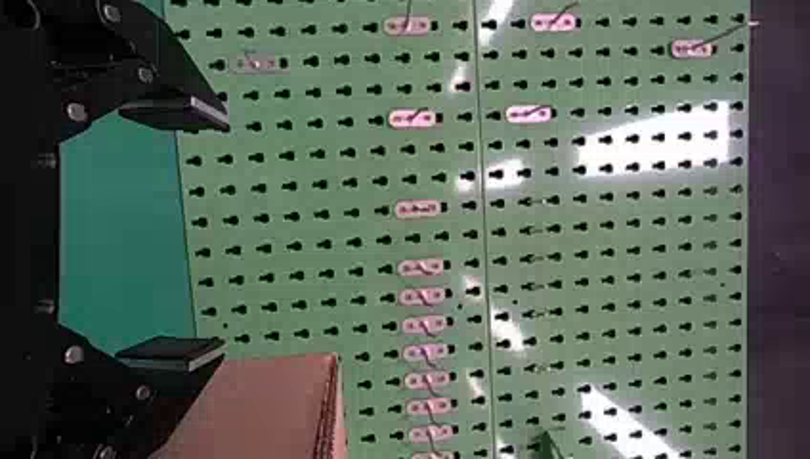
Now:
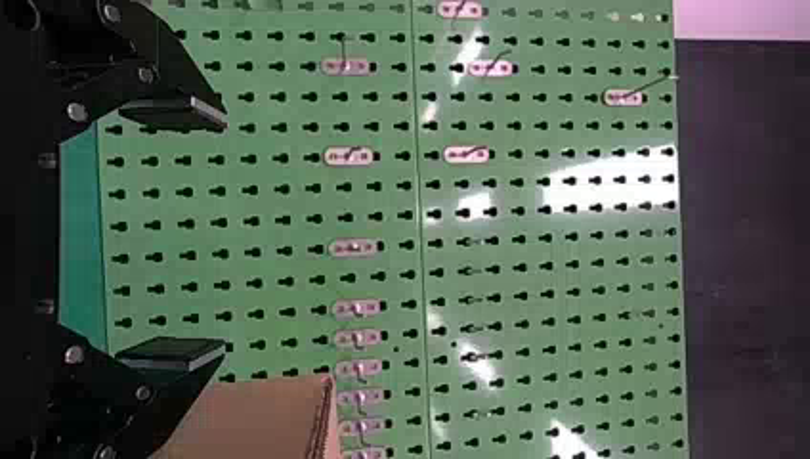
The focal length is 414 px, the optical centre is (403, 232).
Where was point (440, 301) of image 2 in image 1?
[502, 260]
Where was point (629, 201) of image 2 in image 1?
[694, 158]
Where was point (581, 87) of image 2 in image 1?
[647, 39]
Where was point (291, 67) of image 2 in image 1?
[353, 29]
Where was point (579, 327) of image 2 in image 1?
[639, 286]
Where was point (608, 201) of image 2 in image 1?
[672, 159]
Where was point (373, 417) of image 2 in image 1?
[439, 370]
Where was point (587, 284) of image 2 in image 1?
[648, 242]
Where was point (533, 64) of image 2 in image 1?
[598, 16]
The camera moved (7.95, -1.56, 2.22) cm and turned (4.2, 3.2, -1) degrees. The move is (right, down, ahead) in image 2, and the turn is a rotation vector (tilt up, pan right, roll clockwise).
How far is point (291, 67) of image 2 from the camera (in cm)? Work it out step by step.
In image 1: (353, 29)
Lens distortion: small
With the camera's turn undone = (353, 29) rotated by (-4.2, -3.2, 1) degrees = (335, 63)
Shift in x = 335 - 291 = 44 px
Pixels from centre = 335 - 403 = -68 px
Depth = (focal length * move right - pixels from centre * move ahead) / shift = (414 * 7.95 - (-68) * 2.22) / 44 = (3291.3 - (-150.96)) / 44 = 3442.26 / 44 = 78.2 cm
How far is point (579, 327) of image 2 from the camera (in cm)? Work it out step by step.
In image 1: (639, 286)
Lens distortion: small
With the camera's turn undone = (639, 286) rotated by (-4.2, -3.2, 1) degrees = (611, 319)
Shift in x = 611 - 579 = 32 px
Pixels from centre = 611 - 403 = 208 px
Depth = (focal length * move right - pixels from centre * move ahead) / shift = (414 * 7.95 - 208 * 2.22) / 32 = (3291.3 - 461.76) / 32 = 2829.54 / 32 = 88.4 cm
